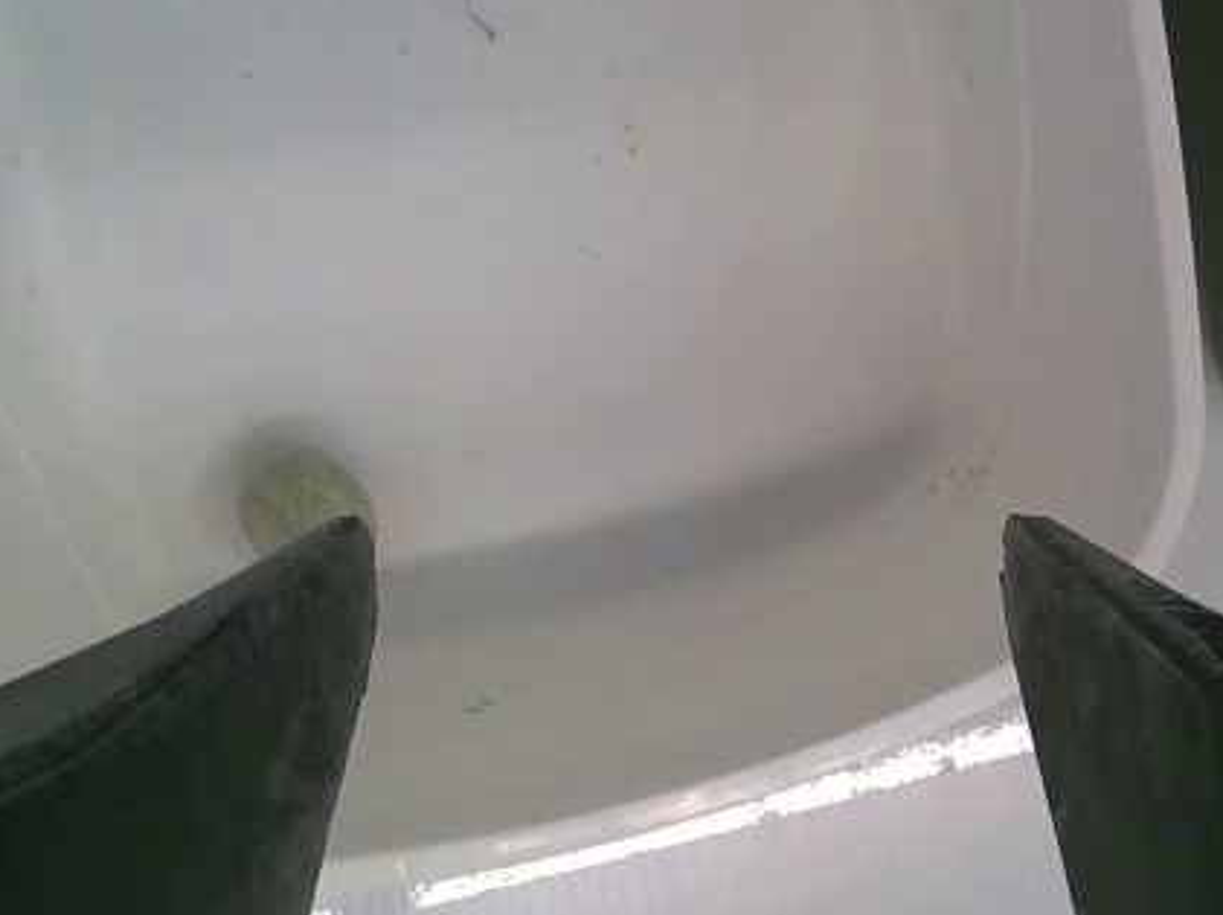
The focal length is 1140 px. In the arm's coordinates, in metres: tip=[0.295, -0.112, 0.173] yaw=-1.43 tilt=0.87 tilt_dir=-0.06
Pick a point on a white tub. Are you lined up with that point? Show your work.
White tub: at (599, 120)
Spot straight below the gripper: (559, 461)
Gap right in the image ~ 0.011 m
Gap up in the image ~ 0.091 m
Image right, in the arm's axes = (cos(yaw), sin(yaw)) = (cos(-1.43), sin(-1.43)) = (0.140, -0.990)
Image up, in the arm's axes = (-sin(yaw), cos(yaw)) = (0.990, 0.140)
Move = gap right * image right + gap up * image up = 0.011 * (0.140, -0.990) + 0.091 * (0.990, 0.140) = (0.092, 0.002) m
Goal = tip + move = (0.295, -0.112) + (0.092, 0.002) = (0.387, -0.110) m
Distance to move = sqrt(0.092**2 + 0.002**2) = 0.092 m
Lined up (within 0.02 m)? 0.092 >= 0.02, so no
